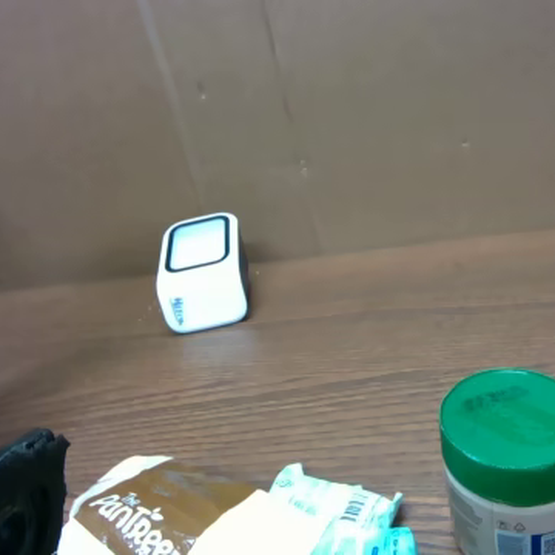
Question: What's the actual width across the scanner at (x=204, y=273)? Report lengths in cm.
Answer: 9.4 cm.

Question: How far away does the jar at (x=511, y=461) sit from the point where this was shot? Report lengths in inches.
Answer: 8.0 in.

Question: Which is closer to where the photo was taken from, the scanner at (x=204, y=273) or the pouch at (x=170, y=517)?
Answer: The pouch.

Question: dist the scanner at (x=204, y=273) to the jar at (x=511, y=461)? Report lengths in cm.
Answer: 38.3 cm.

